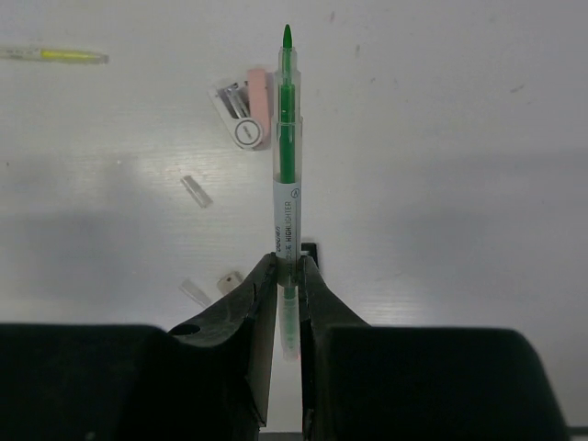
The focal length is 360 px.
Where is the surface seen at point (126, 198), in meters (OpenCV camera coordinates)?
(-0.166, -0.018, 0.339)

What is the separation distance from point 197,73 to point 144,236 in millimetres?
159

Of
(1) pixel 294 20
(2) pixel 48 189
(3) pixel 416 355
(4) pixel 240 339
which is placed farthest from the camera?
(2) pixel 48 189

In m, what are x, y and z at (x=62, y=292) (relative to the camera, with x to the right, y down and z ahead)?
(-0.236, 0.074, 0.351)

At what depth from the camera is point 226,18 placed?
319mm

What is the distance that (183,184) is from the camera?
337mm

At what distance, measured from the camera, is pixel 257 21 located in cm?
31.9

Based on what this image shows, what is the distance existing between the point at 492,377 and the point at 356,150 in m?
0.311

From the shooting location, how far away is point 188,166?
0.335 metres

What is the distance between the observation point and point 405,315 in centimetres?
34.8

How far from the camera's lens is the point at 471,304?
34.6 cm

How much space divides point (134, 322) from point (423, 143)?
0.326 meters

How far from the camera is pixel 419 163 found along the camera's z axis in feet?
1.087

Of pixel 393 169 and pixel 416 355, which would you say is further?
pixel 393 169

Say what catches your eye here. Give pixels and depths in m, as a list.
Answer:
- green pen (287, 138): 0.113 m

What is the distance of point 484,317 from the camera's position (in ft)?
1.139

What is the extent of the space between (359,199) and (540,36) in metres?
0.215

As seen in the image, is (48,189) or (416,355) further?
(48,189)
